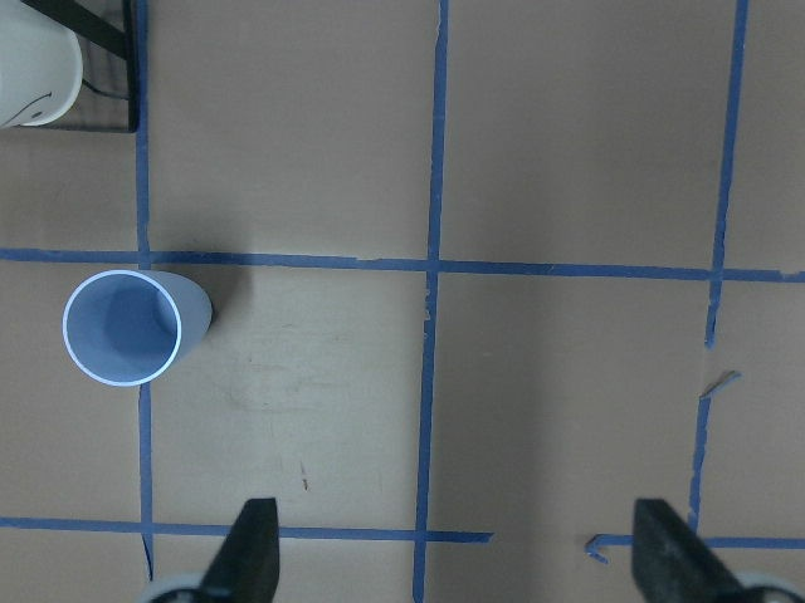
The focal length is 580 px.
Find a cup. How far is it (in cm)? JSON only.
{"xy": [130, 320], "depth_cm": 46.2}
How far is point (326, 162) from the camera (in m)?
0.48
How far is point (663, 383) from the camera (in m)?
0.50
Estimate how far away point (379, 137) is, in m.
0.47
